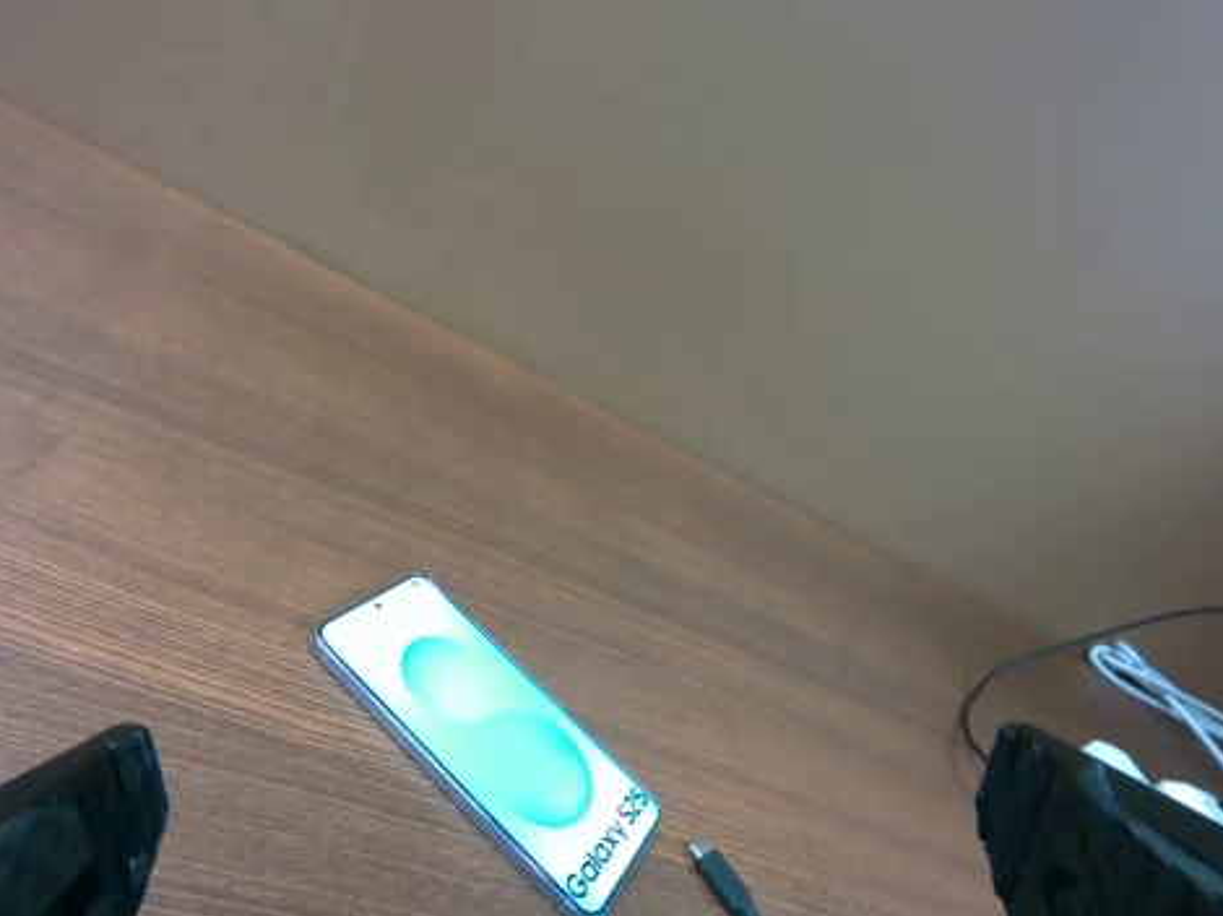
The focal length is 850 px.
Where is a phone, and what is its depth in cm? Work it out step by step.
Pixel: (558, 805)
Edge pixels: (364, 604), (629, 876)
Size in pixels = sqrt((629 - 364)**2 + (876 - 604)**2) = 380 px
True size ~ 14.3 cm
Depth = focal length * true size / size in pixels = 850 * 14.3 / 380 = 32.0 cm
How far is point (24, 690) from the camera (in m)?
0.242
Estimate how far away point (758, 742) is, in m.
0.424
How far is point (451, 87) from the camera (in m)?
0.522
